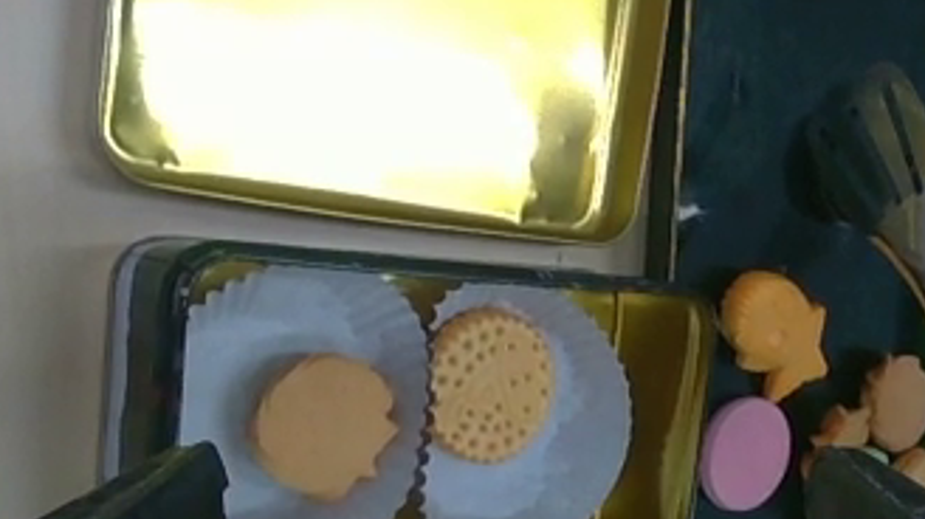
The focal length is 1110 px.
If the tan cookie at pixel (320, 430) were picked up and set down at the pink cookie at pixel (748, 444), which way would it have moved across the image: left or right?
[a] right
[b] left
a
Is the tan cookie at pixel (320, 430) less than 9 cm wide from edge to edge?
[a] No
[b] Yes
b
